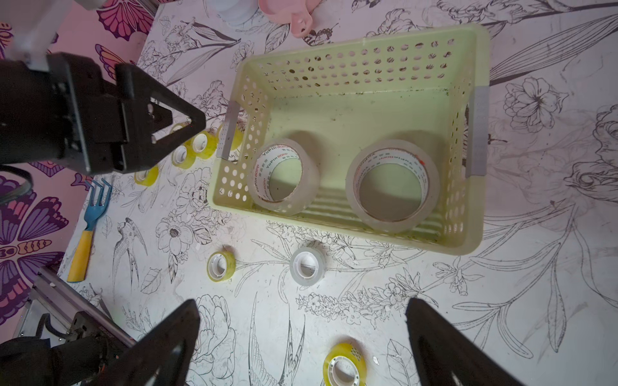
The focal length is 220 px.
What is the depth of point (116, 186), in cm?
50.6
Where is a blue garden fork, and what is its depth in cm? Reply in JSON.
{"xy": [95, 211], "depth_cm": 50.1}
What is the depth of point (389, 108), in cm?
30.9
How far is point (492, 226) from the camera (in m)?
0.241
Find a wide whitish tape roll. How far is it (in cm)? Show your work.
Location: (397, 151)
Edge pixels: (360, 217), (425, 152)
Span in pixels = √((425 − 360)² + (217 − 152)²) = 92 px
Actual span ≈ 9.9 cm
Depth = focal length × actual span ÷ span in pixels = 220 × 9.9 ÷ 92 = 23.7 cm
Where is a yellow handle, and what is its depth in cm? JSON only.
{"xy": [82, 252], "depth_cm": 47.4}
